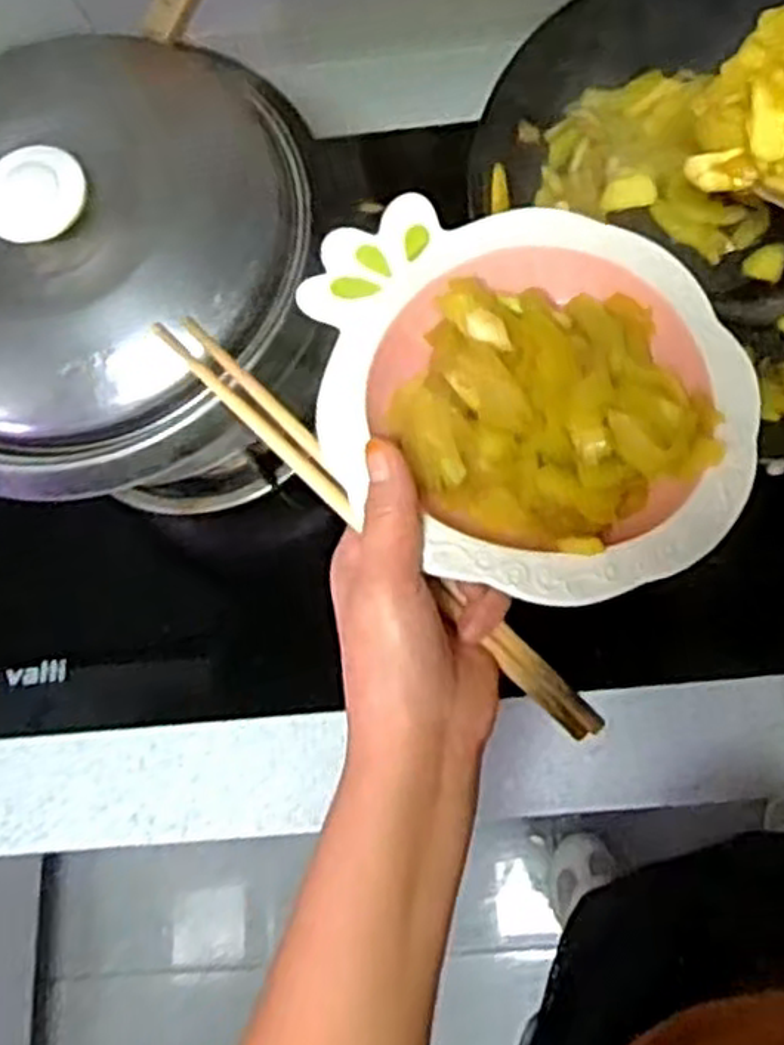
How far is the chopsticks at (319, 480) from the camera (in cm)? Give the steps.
Edge pixels: (160, 324), (587, 740)
Physical size ≈ 24.1 cm
Apparent size = sqrt((587 - 160)^2 + (740 - 324)^2) = 596 px
Focal length ≈ 970 px
Depth = focal length * physical size / apparent size = 970 * 24.1 / 596 = 39.2 cm
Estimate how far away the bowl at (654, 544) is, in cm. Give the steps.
Edge pixels: (317, 401), (760, 401)
Physical size ≈ 19.0 cm
Apparent size = 760 - 317 = 443 px
Depth = focal length * physical size / apparent size = 970 * 19.0 / 443 = 41.6 cm
